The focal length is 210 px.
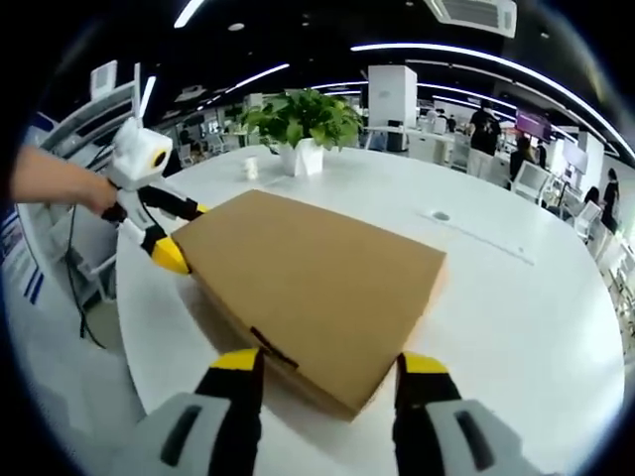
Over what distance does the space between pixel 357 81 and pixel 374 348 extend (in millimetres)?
6853

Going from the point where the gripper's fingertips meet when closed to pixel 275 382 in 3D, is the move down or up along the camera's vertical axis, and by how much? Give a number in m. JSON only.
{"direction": "down", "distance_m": 0.067}

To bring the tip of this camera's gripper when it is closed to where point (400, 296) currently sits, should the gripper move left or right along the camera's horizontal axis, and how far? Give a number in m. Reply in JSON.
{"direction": "right", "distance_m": 0.035}

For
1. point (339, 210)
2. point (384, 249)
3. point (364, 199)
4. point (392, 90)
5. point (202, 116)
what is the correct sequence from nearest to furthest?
1. point (384, 249)
2. point (339, 210)
3. point (364, 199)
4. point (392, 90)
5. point (202, 116)

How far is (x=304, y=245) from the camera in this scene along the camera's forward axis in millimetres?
170

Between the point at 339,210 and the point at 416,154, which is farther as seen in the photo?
the point at 416,154

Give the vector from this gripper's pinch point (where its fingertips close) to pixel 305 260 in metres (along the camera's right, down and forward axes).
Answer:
(-0.027, -0.052, 0.028)

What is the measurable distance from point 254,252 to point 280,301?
0.197ft

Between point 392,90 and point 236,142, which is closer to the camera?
point 392,90

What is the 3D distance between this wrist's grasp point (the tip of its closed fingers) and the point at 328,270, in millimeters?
50

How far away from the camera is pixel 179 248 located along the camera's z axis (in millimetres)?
195

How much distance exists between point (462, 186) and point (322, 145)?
500mm

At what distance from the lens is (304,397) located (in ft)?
0.524

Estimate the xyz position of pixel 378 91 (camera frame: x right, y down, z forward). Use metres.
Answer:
(1.353, -4.275, 4.094)

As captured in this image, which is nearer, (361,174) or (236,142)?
(361,174)

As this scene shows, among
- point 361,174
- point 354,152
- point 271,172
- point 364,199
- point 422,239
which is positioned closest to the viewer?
point 422,239

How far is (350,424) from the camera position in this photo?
5.36 inches

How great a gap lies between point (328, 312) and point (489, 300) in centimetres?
25.6

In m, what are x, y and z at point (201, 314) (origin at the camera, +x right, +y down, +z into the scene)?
(-0.164, 0.078, 0.233)

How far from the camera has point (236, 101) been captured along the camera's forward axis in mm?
4988

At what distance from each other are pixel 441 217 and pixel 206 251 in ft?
1.455

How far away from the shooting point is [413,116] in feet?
14.590

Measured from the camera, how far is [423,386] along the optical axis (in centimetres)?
6.9

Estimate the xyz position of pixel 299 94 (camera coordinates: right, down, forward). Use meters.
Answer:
(-0.073, -0.430, 0.434)

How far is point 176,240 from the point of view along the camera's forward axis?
0.203 m

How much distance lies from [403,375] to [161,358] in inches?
10.52

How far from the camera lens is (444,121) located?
12.557ft
